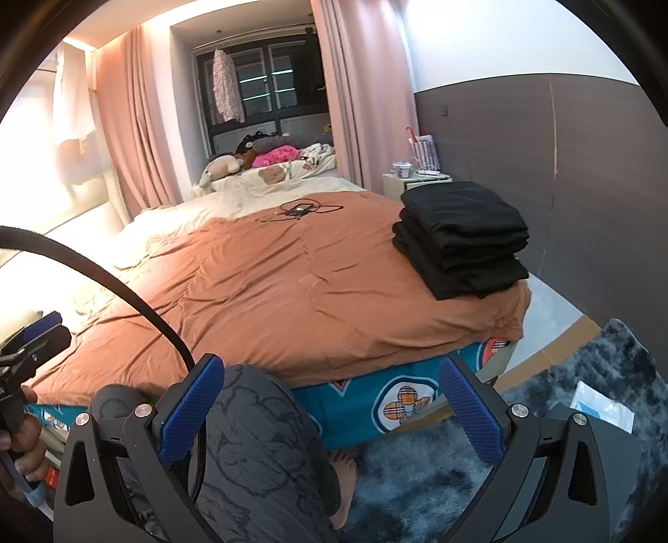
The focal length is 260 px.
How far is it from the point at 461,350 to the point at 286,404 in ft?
1.051

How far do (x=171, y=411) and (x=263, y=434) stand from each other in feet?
0.689

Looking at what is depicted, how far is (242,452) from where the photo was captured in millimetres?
207

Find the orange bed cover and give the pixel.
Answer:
(284, 292)

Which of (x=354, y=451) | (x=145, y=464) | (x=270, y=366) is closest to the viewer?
(x=145, y=464)

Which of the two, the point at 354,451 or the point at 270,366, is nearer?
the point at 270,366

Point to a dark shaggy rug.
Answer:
(557, 387)

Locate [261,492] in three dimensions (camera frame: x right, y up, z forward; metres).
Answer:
(-0.064, -0.202, 0.177)

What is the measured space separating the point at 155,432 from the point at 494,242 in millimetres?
507

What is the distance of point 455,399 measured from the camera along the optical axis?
8.8cm

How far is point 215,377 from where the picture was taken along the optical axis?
3.78 inches

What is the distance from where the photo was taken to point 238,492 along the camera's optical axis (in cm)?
16.7

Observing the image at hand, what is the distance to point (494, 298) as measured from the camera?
0.409m

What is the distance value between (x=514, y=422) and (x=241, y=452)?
247 mm

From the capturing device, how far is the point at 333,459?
514mm

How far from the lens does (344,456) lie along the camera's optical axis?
527 millimetres

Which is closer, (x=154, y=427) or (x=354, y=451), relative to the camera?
(x=154, y=427)

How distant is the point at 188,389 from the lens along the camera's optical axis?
77 millimetres

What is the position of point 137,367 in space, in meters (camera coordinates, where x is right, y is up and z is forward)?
(-0.322, -0.153, 0.332)
